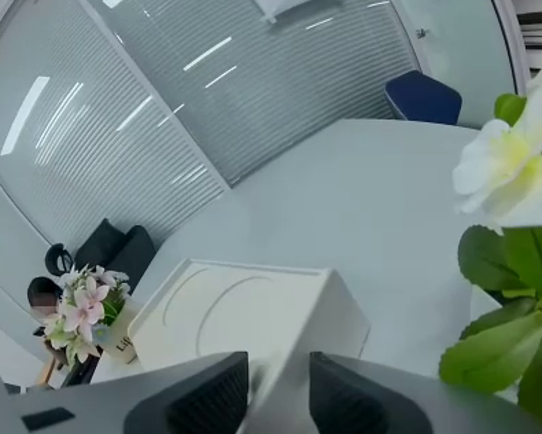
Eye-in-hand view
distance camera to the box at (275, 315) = 12.3 cm
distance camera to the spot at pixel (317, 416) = 7.7 cm
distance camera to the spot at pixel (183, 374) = 6.5 cm
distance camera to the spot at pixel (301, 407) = 8.1 cm
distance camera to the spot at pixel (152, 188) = 88.0 cm
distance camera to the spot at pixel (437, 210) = 19.9 cm
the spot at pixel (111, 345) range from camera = 28.0 cm
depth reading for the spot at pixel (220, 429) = 5.9 cm
